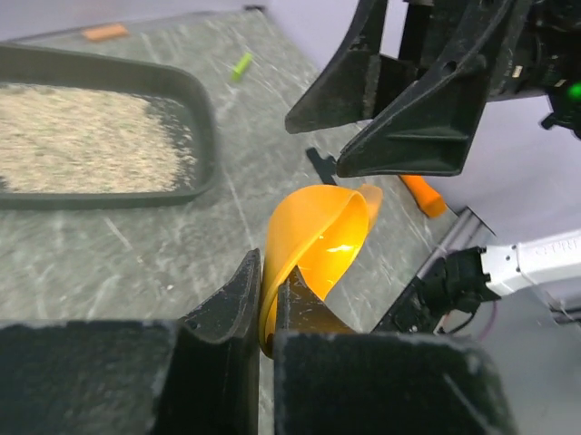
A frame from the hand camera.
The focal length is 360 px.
Tell me how far it is between the spot at pixel (95, 112) and the spot at pixel (355, 150).
a. 51.4 cm
b. 27.8 cm
a
How far from the camera would you say the spot at pixel (487, 133) is?
a. 71.9 cm
b. 152.3 cm
c. 33.9 cm
a
At what distance from the camera does the spot at pixel (96, 55) appear?
a. 54.7 cm
b. 35.9 cm
a
Find which of the spot at pixel (95, 112) and the spot at pixel (355, 150) lies farther from the camera.
a. the spot at pixel (95, 112)
b. the spot at pixel (355, 150)
a
Tell me the distance between the camera and the spot at pixel (418, 162).
a. 37.2 cm
b. 62.3 cm
c. 22.2 cm
c
What's the 3D distance the spot at pixel (418, 162) to the spot at pixel (487, 133)?
a. 60.9 cm
b. 33.0 cm
c. 17.9 cm
d. 9.7 cm
a
distance camera the spot at pixel (508, 374)
a. 64.8 cm
b. 112.8 cm
c. 196.4 cm
d. 37.3 cm
a
